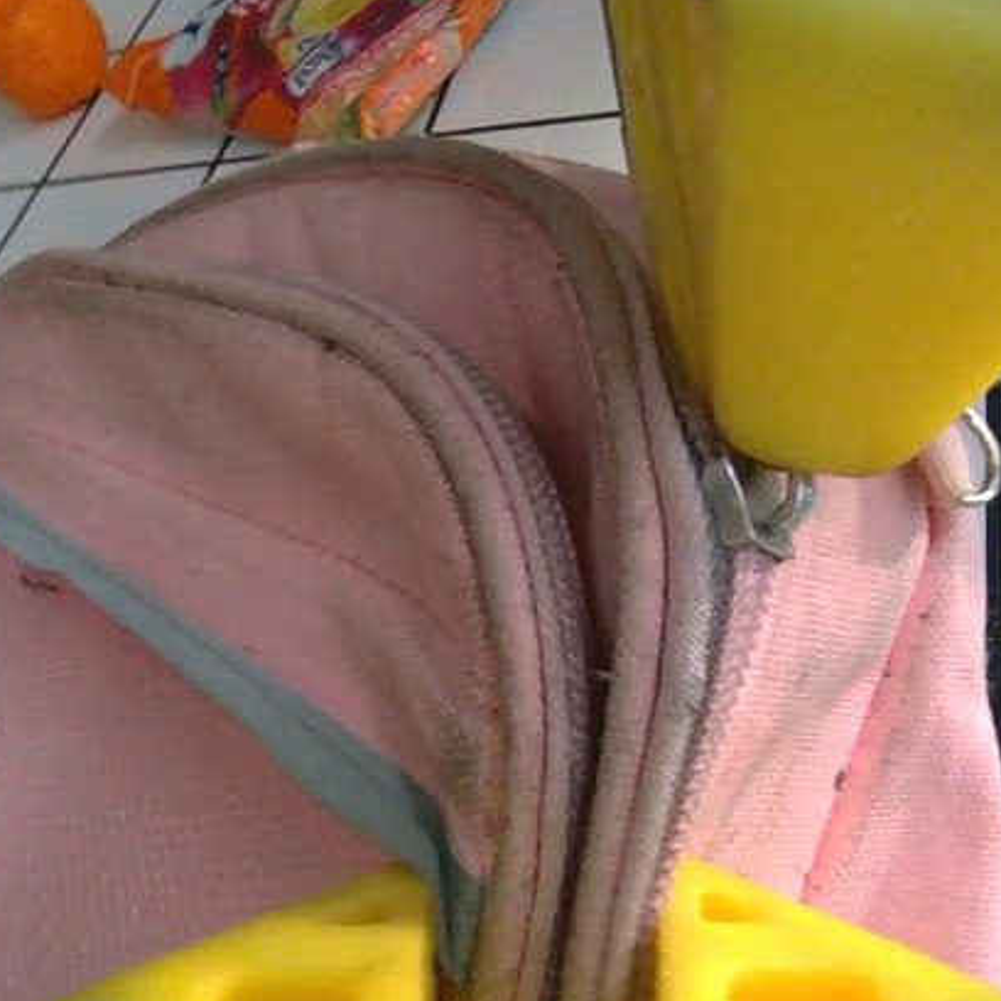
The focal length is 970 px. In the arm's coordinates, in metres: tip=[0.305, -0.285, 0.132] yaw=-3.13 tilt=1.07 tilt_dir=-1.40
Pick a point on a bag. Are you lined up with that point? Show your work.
Bag: at (276, 558)
Where the gripper would land, going straight down: (527, 918)
Offset right in the picture ≈ -0.028 m
Offset up in the picture ≈ 0.041 m
Picture right, in the arm's axes = (cos(yaw), sin(yaw)) = (cos(-3.13), sin(-3.13)) = (-1.000, -0.012)
Picture up, in the arm's axes = (-sin(yaw), cos(yaw)) = (0.012, -1.000)
Move = offset right × picture right + offset up × picture up = -0.028 × (-1.000, -0.012) + 0.041 × (0.012, -1.000) = (0.028, -0.041) m
New position = tip + move = (0.305, -0.285) + (0.028, -0.041) = (0.333, -0.326) m
Length of the move = √(0.028² + (-0.041)²) = 0.050 m
Lined up (within 0.02 m)? 0.050 ≥ 0.02, so no
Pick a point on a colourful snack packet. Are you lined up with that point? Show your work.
Colourful snack packet: at (298, 55)
Where the gripper would land, going straight down: (527, 918)
Offset right in the picture ≈ -0.114 m
Offset up in the picture ≈ 0.352 m
Picture right, in the arm's axes = (cos(yaw), sin(yaw)) = (cos(-3.13), sin(-3.13)) = (-1.000, -0.012)
Picture up, in the arm's axes = (-sin(yaw), cos(yaw)) = (0.012, -1.000)
Move = offset right × picture right + offset up × picture up = -0.114 × (-1.000, -0.012) + 0.352 × (0.012, -1.000) = (0.118, -0.351) m
New position = tip + move = (0.305, -0.285) + (0.118, -0.351) = (0.423, -0.636) m
Length of the move = √(0.118² + (-0.351)²) = 0.370 m
Lined up (within 0.02 m)? 0.370 ≥ 0.02, so no
